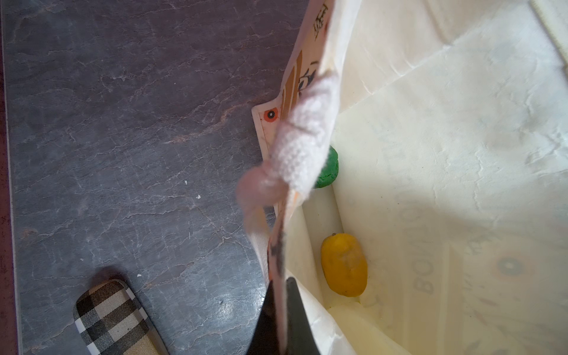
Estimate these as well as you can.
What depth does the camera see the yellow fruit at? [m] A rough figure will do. roughly 0.27 m
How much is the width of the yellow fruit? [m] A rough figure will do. roughly 0.06 m
